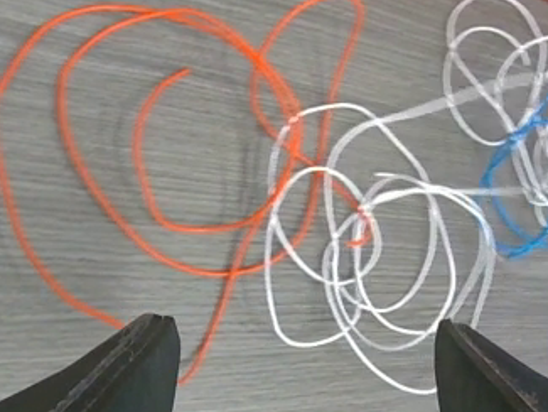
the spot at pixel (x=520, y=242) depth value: 41.3 cm
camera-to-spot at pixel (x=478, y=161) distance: 39.4 cm
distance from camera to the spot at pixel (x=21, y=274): 25.5 cm
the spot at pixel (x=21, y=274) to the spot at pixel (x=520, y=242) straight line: 29.8 cm
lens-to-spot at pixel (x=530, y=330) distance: 41.6 cm
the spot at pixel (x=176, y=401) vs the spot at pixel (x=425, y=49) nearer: the spot at pixel (x=176, y=401)
